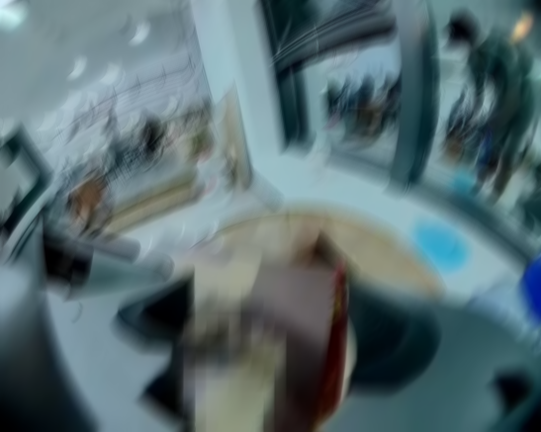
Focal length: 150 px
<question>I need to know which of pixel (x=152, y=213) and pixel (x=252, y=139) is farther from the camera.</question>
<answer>Pixel (x=152, y=213)</answer>
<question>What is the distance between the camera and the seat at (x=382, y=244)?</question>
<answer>About 0.29 meters</answer>
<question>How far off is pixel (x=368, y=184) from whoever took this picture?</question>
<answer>About 0.56 meters</answer>
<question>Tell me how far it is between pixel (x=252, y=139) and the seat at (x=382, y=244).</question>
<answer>About 1.08 meters</answer>
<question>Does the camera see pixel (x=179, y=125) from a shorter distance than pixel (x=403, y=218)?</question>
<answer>No</answer>
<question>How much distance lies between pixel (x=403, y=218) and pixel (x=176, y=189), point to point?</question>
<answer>About 2.09 meters</answer>
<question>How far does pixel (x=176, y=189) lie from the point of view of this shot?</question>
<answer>About 1.67 meters</answer>
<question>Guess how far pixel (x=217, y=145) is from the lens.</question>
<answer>About 1.96 meters</answer>
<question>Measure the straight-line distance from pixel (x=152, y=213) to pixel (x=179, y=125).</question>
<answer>About 1.23 meters</answer>
